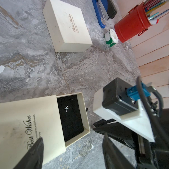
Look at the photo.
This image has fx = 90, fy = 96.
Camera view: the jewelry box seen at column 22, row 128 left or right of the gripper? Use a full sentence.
To reach the jewelry box seen at column 22, row 128, the hand has to go left.
